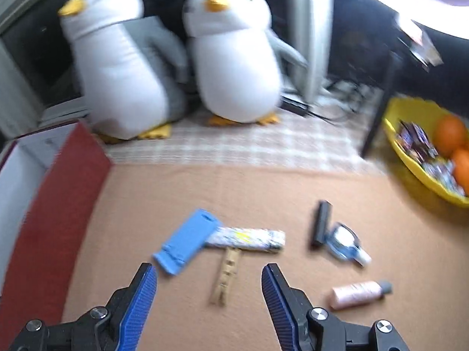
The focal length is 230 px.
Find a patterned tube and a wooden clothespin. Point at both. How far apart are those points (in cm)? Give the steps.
Patterned tube: pixel (249, 240), depth: about 23.9 cm
Wooden clothespin: pixel (226, 278), depth: about 22.4 cm
Gap in the image plane: about 4.3 cm
Depth gap = 23.9 - 22.4 = 1.5 cm
Straight-line distance = sqrt(gap in the image plane^2 + depth gap^2) = sqrt(4.3^2 + 1.5^2) = 4.6 cm
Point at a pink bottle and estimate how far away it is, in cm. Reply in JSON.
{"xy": [360, 293], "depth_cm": 17.9}
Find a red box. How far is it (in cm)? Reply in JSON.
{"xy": [45, 225], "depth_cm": 22.3}
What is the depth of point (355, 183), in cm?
25.7
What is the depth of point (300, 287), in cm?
21.4
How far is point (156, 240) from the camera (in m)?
0.270
